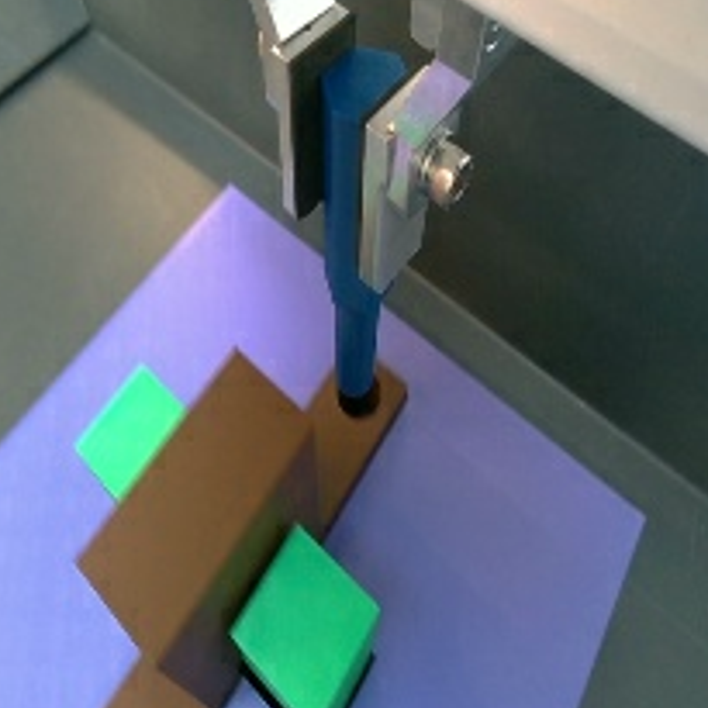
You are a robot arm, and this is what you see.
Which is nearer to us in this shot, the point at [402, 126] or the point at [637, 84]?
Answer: The point at [637, 84].
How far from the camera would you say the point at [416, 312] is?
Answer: 326 mm.
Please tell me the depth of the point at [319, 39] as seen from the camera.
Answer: 124 mm.
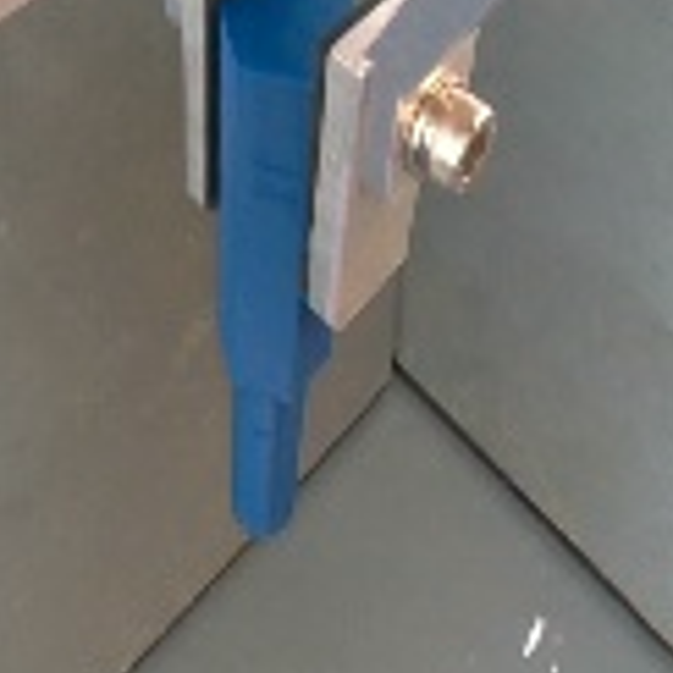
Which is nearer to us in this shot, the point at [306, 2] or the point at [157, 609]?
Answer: The point at [306, 2].
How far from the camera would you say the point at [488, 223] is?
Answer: 440 mm.
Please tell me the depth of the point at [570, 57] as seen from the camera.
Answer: 411 mm.
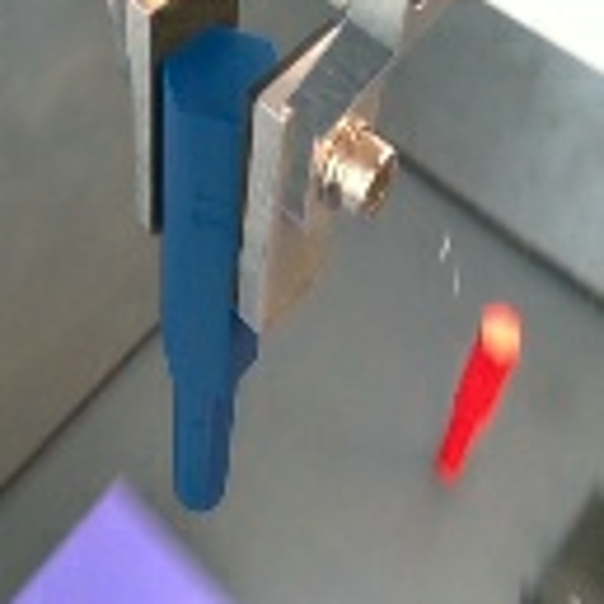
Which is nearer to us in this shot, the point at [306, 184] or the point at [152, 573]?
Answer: The point at [306, 184].
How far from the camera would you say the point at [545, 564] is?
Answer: 472 mm.
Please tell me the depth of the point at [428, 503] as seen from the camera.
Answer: 482 mm.
